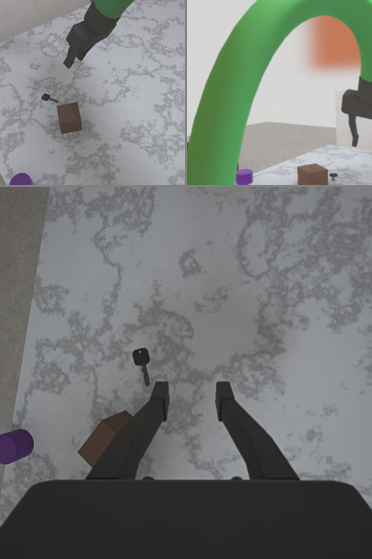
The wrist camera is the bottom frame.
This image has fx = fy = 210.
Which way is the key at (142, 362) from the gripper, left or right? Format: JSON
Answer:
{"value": "left"}
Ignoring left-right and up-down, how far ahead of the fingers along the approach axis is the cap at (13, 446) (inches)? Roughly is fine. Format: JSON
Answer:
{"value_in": 3}
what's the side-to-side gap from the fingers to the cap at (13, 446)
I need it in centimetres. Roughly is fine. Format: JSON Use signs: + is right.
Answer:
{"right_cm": -25}
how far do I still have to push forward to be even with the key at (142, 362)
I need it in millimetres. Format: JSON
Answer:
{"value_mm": 106}
